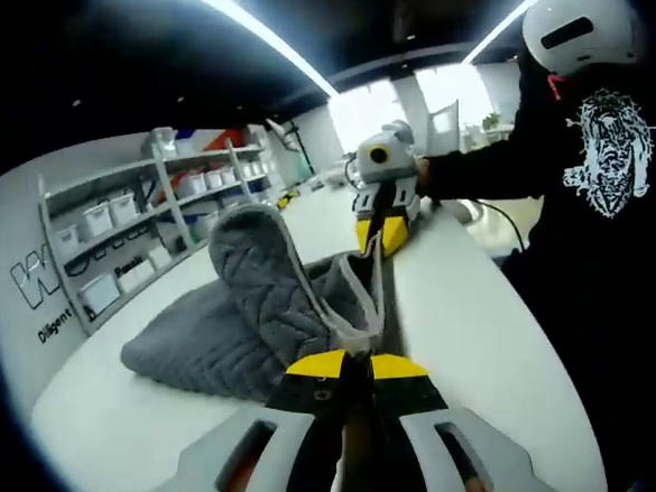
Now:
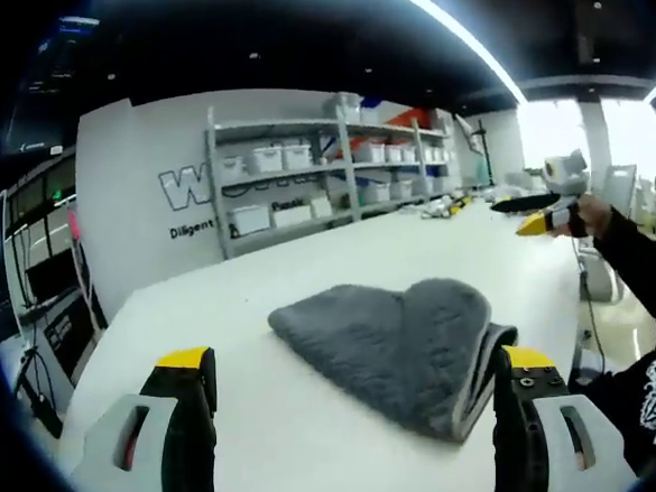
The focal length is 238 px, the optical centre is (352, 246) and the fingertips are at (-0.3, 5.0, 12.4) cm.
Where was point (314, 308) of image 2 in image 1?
[159, 326]
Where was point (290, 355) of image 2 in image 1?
[158, 388]
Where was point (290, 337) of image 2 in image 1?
[146, 366]
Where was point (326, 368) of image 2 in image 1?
[186, 375]
